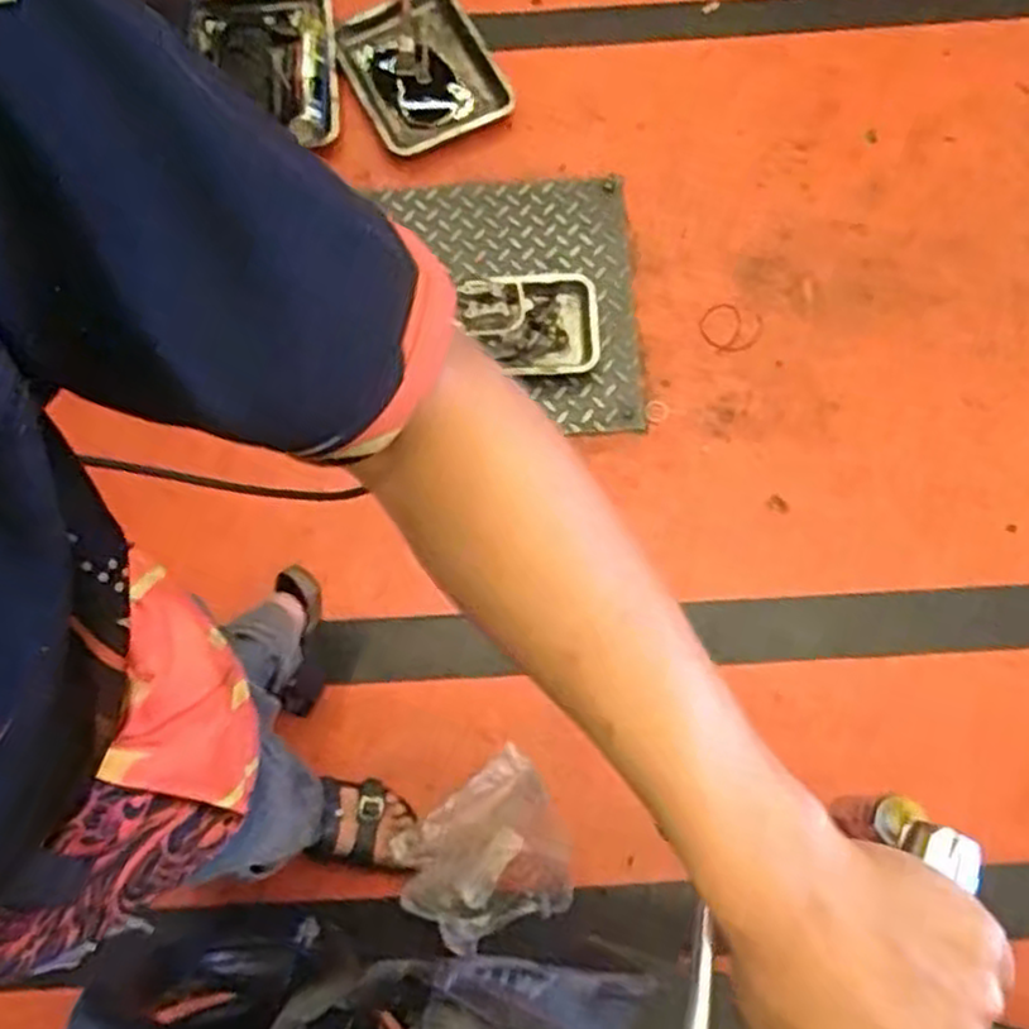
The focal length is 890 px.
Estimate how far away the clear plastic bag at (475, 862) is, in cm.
125.7
